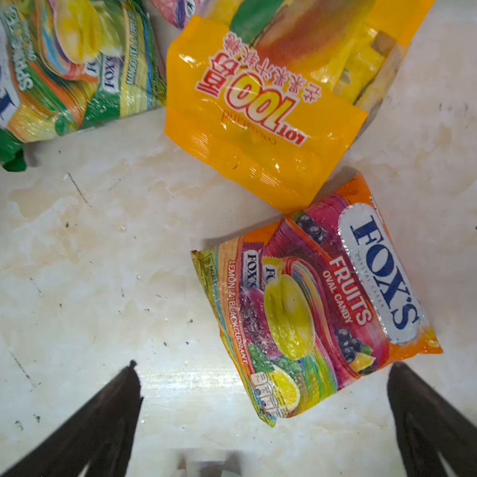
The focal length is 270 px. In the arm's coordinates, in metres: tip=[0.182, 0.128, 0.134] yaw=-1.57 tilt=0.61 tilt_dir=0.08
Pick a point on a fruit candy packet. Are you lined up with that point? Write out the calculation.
Fruit candy packet: at (320, 313)
Where the gripper would land if lowered straight down: (266, 325)
Gap right in the image ≈ 0.036 m
Gap up in the image ≈ 0.007 m
Image right, in the arm's axes = (cos(yaw), sin(yaw)) = (cos(-1.57), sin(-1.57)) = (0.001, -1.000)
Image up, in the arm's axes = (-sin(yaw), cos(yaw)) = (1.000, 0.001)
Move = gap right × image right + gap up × image up = 0.036 × (0.001, -1.000) + 0.007 × (1.000, 0.001) = (0.007, -0.036) m
Target = tip + move = (0.182, 0.128) + (0.007, -0.036) = (0.189, 0.092) m
Distance to move = √(0.007² + (-0.036)²) = 0.037 m
Lined up (within 0.02 m)? 0.037 ≥ 0.02, so no
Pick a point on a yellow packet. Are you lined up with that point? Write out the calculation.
Yellow packet: at (272, 65)
Where the gripper would land if lowered straight down: (266, 325)
Gap right in the image ≈ 0.005 m
Gap up in the image ≈ 0.158 m
Image right, in the arm's axes = (cos(yaw), sin(yaw)) = (cos(-1.57), sin(-1.57)) = (0.001, -1.000)
Image up, in the arm's axes = (-sin(yaw), cos(yaw)) = (1.000, 0.001)
Move = gap right × image right + gap up × image up = 0.005 × (0.001, -1.000) + 0.158 × (1.000, 0.001) = (0.158, -0.005) m
Target = tip + move = (0.182, 0.128) + (0.158, -0.005) = (0.340, 0.123) m
Distance to move = √(0.158² + (-0.005)²) = 0.158 m
Lined up (within 0.02 m)? 0.158 ≥ 0.02, so no
